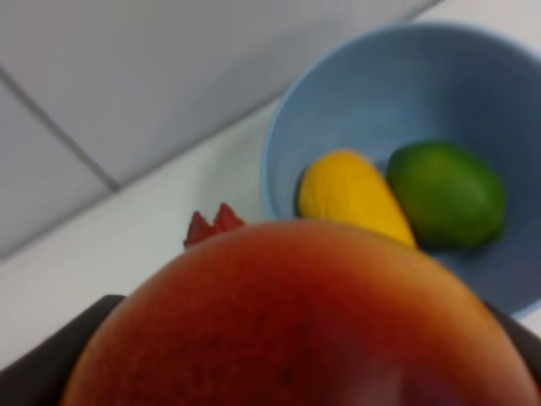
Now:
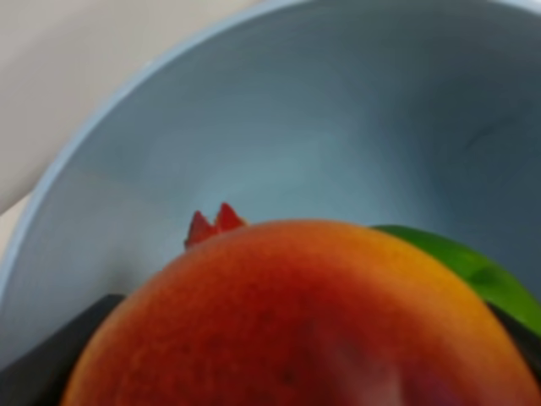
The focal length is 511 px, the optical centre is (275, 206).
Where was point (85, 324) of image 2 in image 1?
on the gripper
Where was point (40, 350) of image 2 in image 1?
on the gripper
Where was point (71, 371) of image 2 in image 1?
on the gripper
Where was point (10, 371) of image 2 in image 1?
on the gripper
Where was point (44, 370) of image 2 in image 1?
on the gripper
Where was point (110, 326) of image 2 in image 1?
on the gripper
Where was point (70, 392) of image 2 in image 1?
on the gripper
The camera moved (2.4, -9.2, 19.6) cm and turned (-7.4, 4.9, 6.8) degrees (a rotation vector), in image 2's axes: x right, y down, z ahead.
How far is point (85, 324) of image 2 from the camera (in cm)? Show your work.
In image 1: it moves with the camera, so can't triangulate
Estimated depth ≈ 10.4 cm
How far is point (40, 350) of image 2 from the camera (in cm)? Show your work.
In image 1: it moves with the camera, so can't triangulate
Estimated depth ≈ 9.4 cm
